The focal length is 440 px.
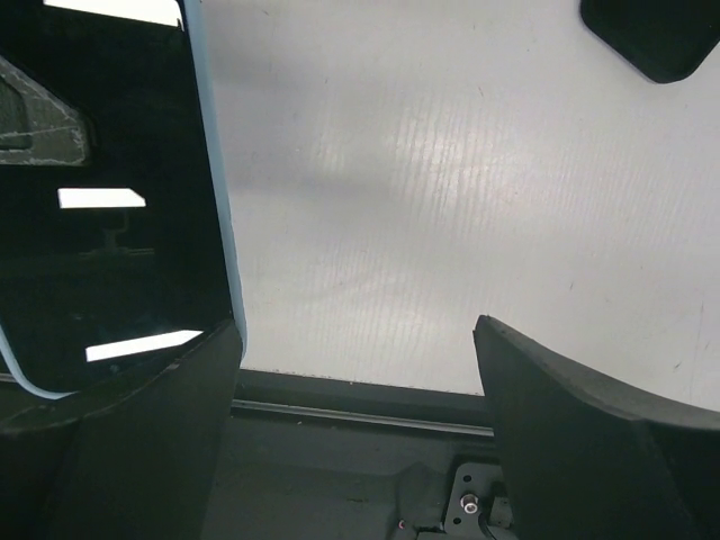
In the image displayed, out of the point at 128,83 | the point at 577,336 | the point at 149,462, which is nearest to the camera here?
the point at 149,462

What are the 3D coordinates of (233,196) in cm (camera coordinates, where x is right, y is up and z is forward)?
(-8.0, 5.0, 27.3)

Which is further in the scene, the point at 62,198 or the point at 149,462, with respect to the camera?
the point at 62,198

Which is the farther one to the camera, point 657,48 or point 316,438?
point 316,438

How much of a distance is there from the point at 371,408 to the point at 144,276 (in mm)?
219

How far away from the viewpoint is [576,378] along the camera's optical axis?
0.093 meters

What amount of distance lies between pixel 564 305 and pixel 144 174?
0.869ft

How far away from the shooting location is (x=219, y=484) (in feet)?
1.076

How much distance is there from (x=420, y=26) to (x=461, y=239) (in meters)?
0.126

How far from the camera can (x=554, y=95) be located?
0.256 meters

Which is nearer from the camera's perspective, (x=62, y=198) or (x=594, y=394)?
(x=594, y=394)

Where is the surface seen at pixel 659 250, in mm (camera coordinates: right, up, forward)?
(194, 17, 283)

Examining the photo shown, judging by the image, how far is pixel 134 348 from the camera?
0.469 ft

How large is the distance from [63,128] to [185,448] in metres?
0.085

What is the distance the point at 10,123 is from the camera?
0.349 feet

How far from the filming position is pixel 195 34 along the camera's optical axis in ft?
0.370

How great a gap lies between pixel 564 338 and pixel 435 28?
8.41 inches

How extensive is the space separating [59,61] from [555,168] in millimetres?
252

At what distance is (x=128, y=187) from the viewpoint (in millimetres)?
124

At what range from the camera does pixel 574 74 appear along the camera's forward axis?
0.253 meters

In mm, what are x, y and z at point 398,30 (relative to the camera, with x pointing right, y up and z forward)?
(21, 139, 246)

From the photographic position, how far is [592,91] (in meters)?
0.255

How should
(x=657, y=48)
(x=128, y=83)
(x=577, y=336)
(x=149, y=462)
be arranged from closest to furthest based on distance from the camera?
(x=149, y=462), (x=128, y=83), (x=657, y=48), (x=577, y=336)
